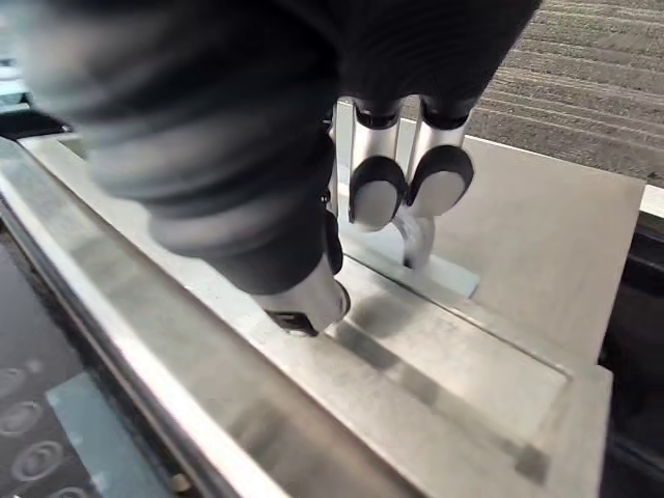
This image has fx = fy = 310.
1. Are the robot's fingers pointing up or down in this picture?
The fingers are pointing down toward the metal surface.
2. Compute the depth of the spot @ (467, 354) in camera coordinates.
It's about 11 cm away.
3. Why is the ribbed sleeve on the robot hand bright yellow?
It's black, not yellow.
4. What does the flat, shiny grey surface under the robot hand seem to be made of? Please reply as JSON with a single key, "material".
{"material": "metal"}
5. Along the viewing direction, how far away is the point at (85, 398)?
Approximately 14 cm.
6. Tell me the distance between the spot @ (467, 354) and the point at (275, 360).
Close to 7 cm.
